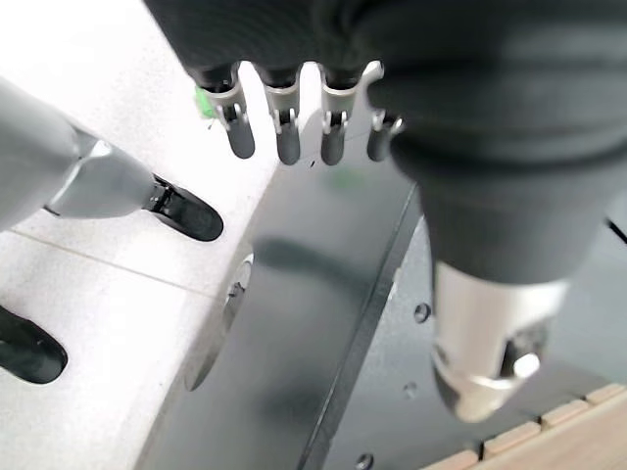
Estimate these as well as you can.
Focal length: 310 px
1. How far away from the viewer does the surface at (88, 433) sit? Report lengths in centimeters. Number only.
51.9
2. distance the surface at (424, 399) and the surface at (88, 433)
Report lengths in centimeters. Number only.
60.7
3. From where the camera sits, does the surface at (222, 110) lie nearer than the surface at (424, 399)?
yes
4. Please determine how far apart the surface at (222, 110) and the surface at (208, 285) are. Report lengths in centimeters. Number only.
48.8
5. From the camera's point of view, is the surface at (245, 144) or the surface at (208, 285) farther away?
surface at (208, 285)
